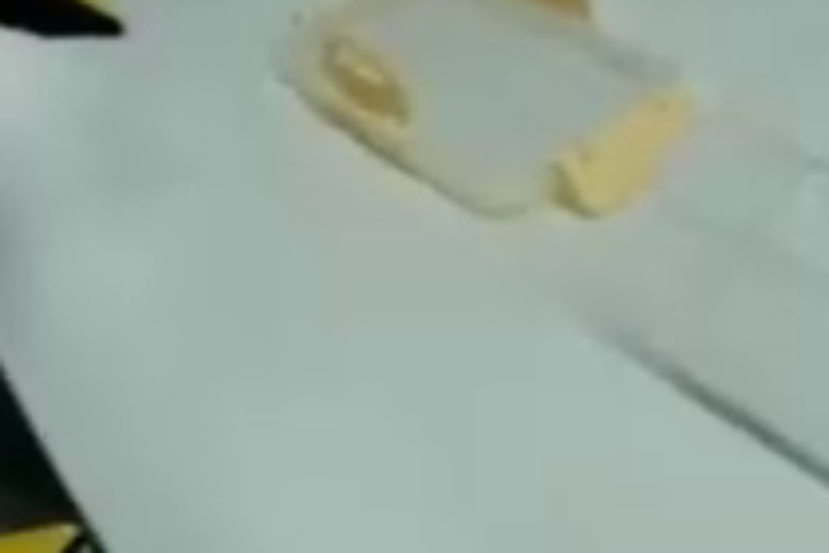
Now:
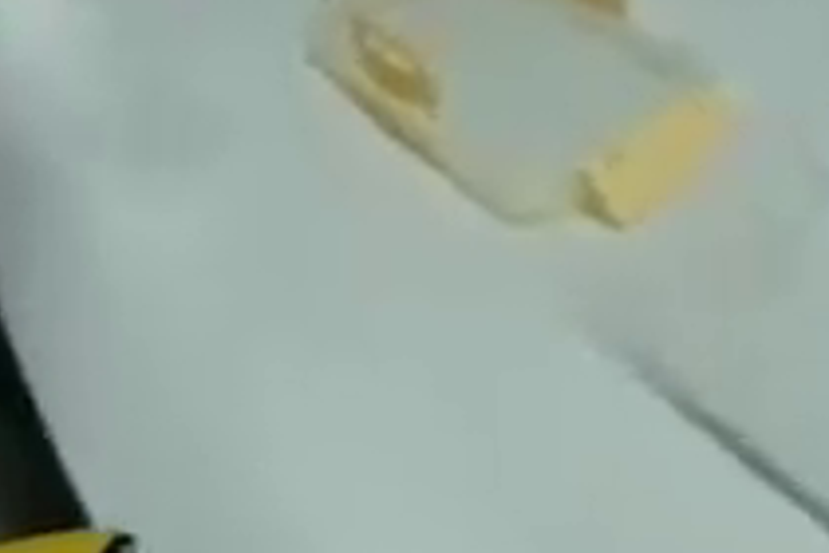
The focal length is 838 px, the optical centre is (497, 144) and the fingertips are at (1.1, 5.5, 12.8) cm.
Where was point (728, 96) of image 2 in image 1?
[693, 92]
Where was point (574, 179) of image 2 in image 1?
[548, 173]
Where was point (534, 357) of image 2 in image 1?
[521, 343]
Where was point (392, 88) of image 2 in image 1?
[363, 101]
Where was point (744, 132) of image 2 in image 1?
[711, 123]
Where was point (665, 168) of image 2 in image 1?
[636, 161]
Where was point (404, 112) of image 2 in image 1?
[376, 123]
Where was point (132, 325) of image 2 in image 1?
[119, 348]
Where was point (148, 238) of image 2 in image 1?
[121, 268]
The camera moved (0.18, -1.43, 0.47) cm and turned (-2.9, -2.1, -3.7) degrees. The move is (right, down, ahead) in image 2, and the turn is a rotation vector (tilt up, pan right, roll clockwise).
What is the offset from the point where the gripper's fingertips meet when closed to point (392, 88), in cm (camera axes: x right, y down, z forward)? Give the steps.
In image 1: (363, 101)
Lens distortion: small
With the camera's turn undone = (363, 101) rotated by (2.9, 2.1, 3.7) degrees = (398, 51)
Disparity in y = 51 - 88 = -37 px
Pixels from centre = 51 - 144 = -93 px
Depth = (focal length * move down - pixels from centre * move ahead) / disparity = (838 * (-1.43) - (-93) * 0.47) / (-37) = (-1198.34 - (-43.71)) / (-37) = -1154.63 / (-37) = 31.2 cm
Right of the camera = (x - centre x) * depth / focal length = (392 - 497) * 31.2 / 838 = -3.9 cm
Down from the camera = (y - centre y) * depth / focal length = (88 - 144) * 31.2 / 838 = -2.1 cm
Offset = (right, down, depth) - fingertips = (-3.9, -2.1, 31.2) - (1.1, 5.5, 12.8) = (-5.0, -7.6, 18.4) cm
Would the fingertips close on that exact spot? no
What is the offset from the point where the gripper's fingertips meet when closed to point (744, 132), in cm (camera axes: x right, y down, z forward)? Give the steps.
In image 1: (711, 123)
Lens distortion: small
With the camera's turn undone = (711, 123) rotated by (2.9, 2.1, 3.7) degrees = (747, 95)
Disparity in y = 95 - 132 = -37 px
Pixels from centre = 95 - 144 = -49 px
Depth = (focal length * move down - pixels from centre * move ahead) / disparity = (838 * (-1.43) - (-49) * 0.47) / (-37) = (-1198.34 - (-23.03)) / (-37) = -1175.31 / (-37) = 31.8 cm
Right of the camera ≈ 9.7 cm
Down from the camera ≈ -0.5 cm
Offset = (right, down, depth) - fingertips = (9.7, -0.5, 31.8) - (1.1, 5.5, 12.8) = (8.6, -6.0, 19.0) cm
Would the fingertips close on that exact spot? no
